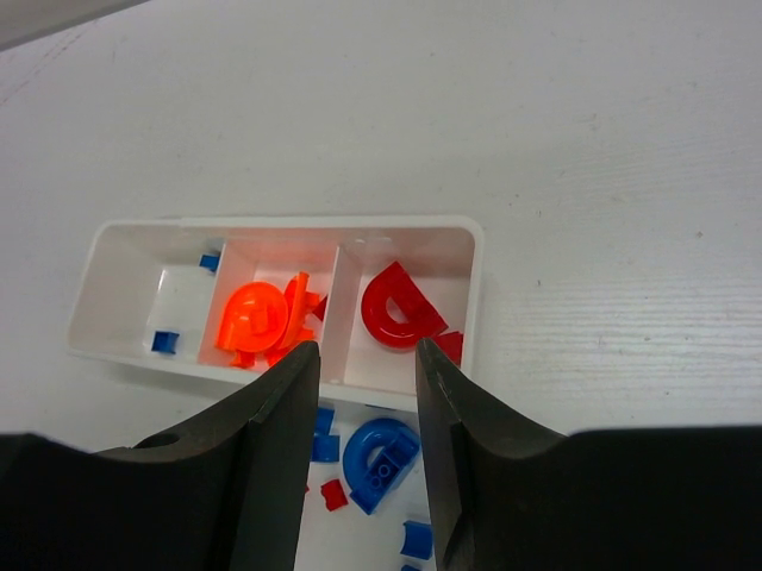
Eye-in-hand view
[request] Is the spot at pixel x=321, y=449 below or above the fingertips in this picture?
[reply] below
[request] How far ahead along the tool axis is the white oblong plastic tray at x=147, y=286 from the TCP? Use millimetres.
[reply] 162 millimetres
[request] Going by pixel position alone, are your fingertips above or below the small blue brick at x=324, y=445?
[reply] above
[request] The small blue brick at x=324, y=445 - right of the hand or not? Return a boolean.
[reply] false
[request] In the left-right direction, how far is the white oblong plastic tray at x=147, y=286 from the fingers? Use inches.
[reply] left by 7.2 inches
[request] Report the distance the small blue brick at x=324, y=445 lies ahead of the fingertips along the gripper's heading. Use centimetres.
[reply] 3.0 centimetres
